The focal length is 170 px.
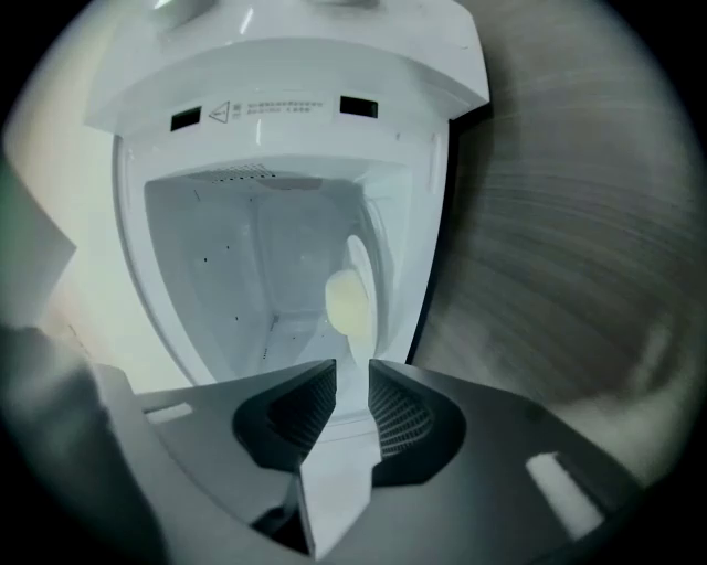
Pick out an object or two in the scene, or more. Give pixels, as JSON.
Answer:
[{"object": "white dish", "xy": [368, 299]}]

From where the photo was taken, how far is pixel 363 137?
3.10 inches

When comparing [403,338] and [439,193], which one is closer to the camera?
[439,193]

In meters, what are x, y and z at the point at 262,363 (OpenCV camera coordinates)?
(-0.177, 0.161, 0.280)

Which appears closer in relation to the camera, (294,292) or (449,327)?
(449,327)

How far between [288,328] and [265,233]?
22.8cm

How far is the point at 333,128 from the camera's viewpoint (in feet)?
0.242

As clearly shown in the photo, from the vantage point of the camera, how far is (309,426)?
7.8cm

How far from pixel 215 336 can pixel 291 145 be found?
0.207m

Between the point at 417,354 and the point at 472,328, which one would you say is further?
the point at 417,354

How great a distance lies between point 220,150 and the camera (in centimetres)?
6.6

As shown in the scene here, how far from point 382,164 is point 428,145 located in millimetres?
32

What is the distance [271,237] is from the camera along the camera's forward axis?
1.074 ft

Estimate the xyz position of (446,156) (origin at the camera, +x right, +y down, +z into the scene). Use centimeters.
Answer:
(6.0, -8.1, 8.5)

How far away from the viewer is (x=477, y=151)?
7.8 cm

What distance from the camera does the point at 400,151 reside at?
8.5 centimetres

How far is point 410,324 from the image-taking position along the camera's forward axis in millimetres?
147

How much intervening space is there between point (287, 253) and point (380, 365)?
12.88 inches
